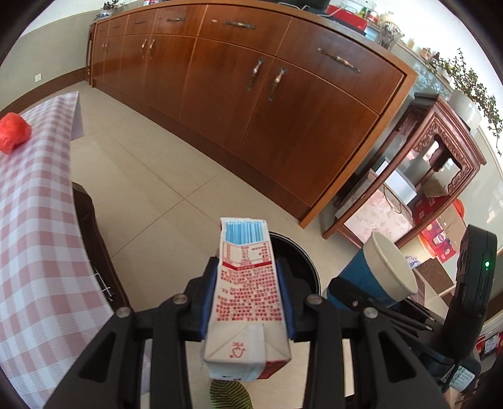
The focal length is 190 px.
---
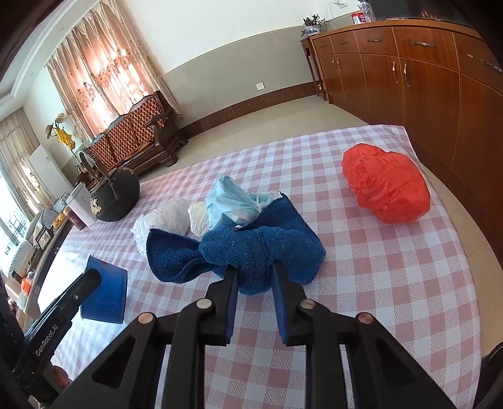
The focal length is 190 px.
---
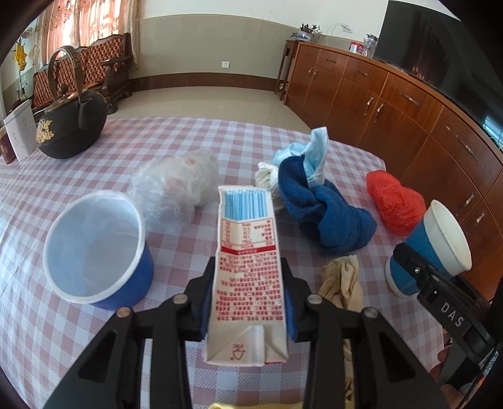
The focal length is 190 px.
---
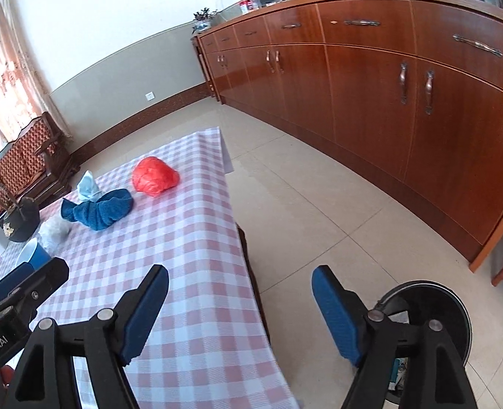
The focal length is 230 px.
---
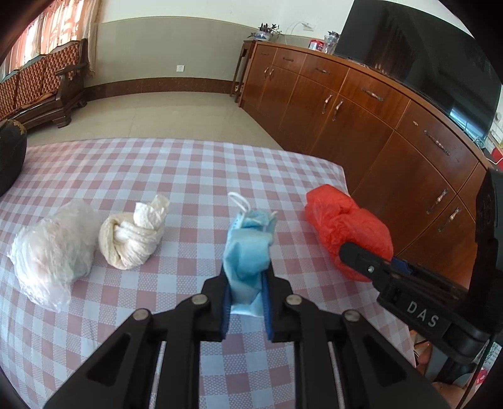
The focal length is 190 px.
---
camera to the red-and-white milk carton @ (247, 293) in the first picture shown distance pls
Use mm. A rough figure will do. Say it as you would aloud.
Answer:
Ninety-one millimetres.
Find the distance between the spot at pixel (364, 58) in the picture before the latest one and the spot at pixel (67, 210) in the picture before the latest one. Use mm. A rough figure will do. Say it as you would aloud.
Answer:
Eight hundred eighty-seven millimetres.
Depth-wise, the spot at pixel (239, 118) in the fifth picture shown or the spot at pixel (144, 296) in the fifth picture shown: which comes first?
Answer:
The spot at pixel (144, 296) in the fifth picture shown.
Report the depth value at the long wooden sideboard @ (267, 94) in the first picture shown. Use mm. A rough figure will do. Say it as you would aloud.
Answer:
Five hundred seventy-seven millimetres.
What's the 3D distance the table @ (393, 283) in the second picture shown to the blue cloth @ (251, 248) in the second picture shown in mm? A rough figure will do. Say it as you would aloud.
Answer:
One hundred ten millimetres.
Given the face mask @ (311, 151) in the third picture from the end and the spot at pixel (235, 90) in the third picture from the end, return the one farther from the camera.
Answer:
The spot at pixel (235, 90) in the third picture from the end.
